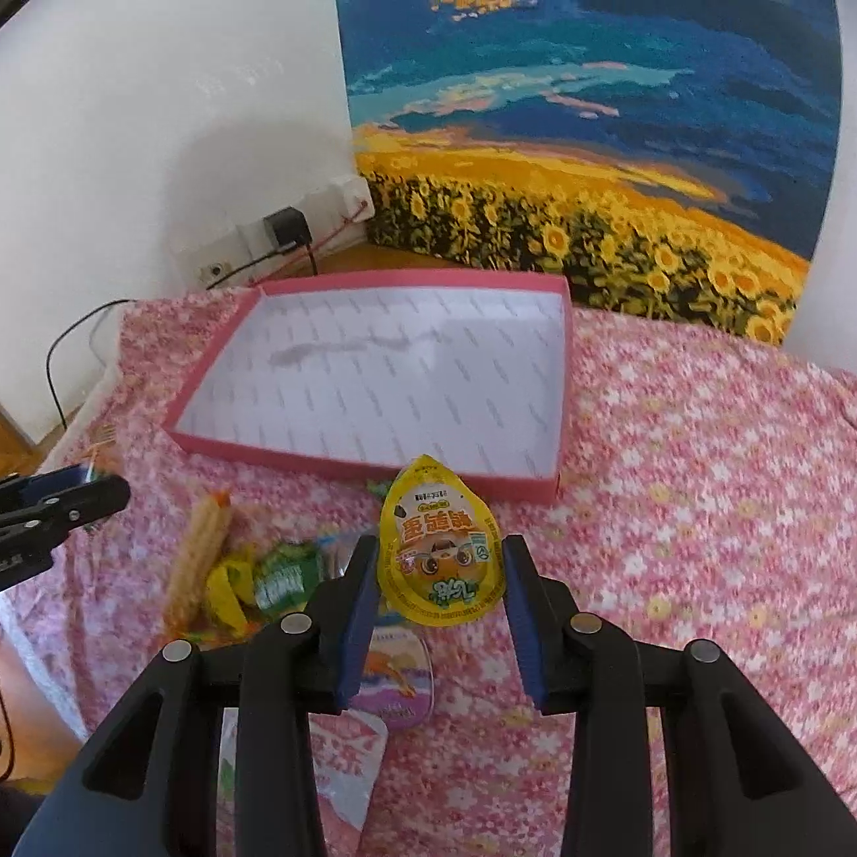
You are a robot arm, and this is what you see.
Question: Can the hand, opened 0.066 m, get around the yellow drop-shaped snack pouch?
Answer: yes

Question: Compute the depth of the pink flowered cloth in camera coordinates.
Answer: Roughly 0.195 m from the viewpoint.

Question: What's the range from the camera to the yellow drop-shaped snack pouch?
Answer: Roughly 0.104 m from the viewpoint.

